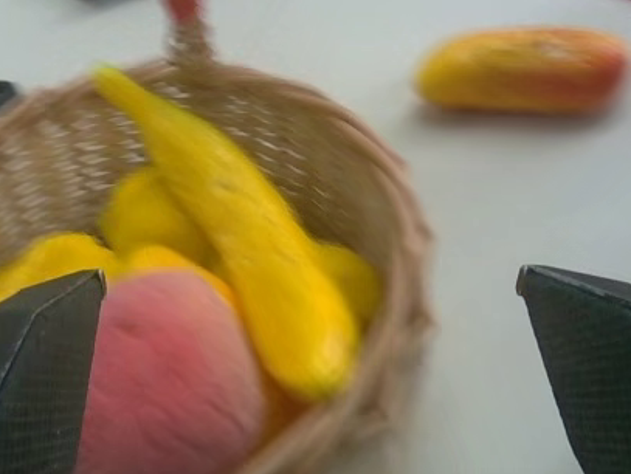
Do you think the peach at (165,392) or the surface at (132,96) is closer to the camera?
peach at (165,392)

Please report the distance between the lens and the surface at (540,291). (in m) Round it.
0.10

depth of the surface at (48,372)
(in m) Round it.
0.07

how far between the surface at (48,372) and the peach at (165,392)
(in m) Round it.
0.09

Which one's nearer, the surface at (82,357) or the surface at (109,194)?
surface at (82,357)

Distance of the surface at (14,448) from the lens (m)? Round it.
0.06

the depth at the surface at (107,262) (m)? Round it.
0.26

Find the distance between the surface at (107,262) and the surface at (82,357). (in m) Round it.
0.18

